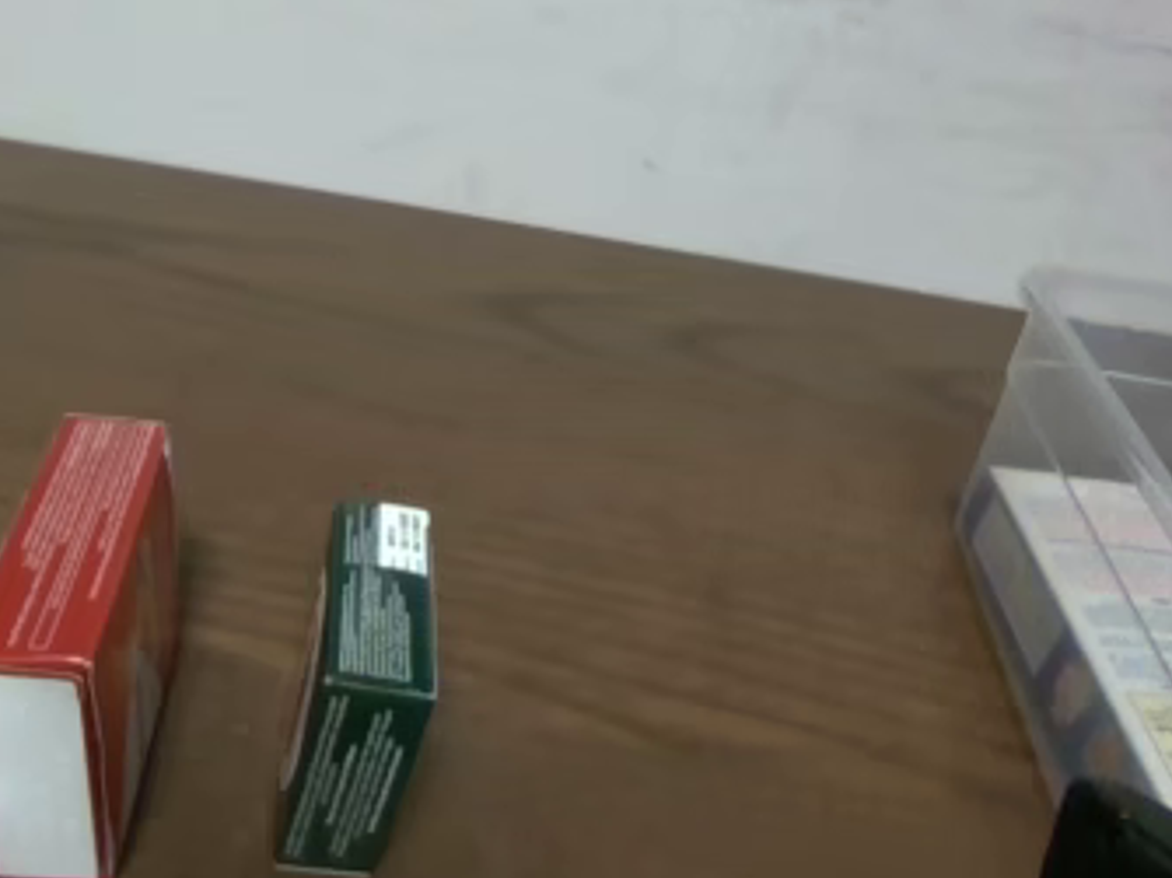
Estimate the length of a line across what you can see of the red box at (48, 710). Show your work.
True span ≈ 10.9 cm
Endpoints: (4, 876), (128, 421)
Apparent span = √((128 - 4)² + (876 - 421)²) = 472 px
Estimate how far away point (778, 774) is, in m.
0.32
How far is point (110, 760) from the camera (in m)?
0.25
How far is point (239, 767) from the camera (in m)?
0.29
